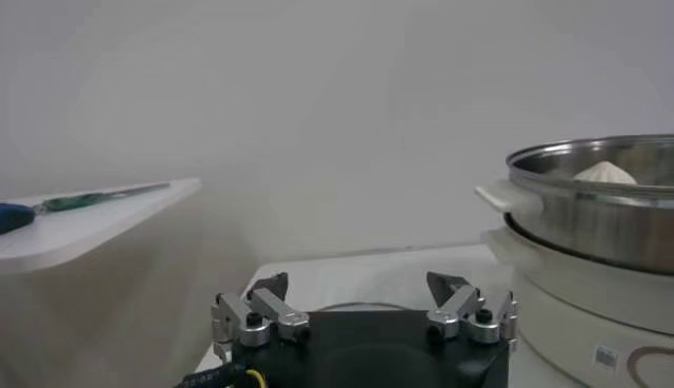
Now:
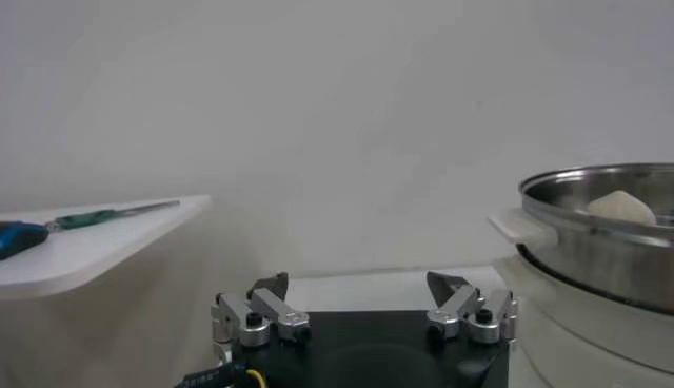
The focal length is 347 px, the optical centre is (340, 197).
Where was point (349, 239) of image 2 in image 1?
[340, 221]
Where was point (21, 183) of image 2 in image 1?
[6, 171]
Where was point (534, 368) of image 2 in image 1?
[522, 337]
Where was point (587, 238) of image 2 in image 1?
[572, 204]
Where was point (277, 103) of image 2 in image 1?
[265, 85]
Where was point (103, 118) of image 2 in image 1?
[88, 103]
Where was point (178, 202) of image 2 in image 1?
[168, 185]
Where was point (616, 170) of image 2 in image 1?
[601, 143]
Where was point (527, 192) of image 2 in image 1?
[514, 164]
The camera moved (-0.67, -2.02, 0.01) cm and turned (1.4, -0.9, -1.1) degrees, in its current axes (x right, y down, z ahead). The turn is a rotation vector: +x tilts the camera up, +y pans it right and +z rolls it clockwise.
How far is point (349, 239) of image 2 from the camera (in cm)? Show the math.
Same point in image 1: (340, 221)
Lens distortion: small
Without the rotation = (340, 221) rotated by (-1.4, 0.9, 1.1) degrees = (345, 230)
Parallax in y = 230 - 239 = -9 px, too small to triangulate
Depth: about 72.0 cm
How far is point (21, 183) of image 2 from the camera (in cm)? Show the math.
Same point in image 1: (6, 171)
Lens distortion: small
Without the rotation = (6, 171) rotated by (-1.4, 0.9, 1.1) degrees = (17, 174)
Parallax in y = 174 - 183 = -9 px, too small to triangulate
Depth: about 72.1 cm
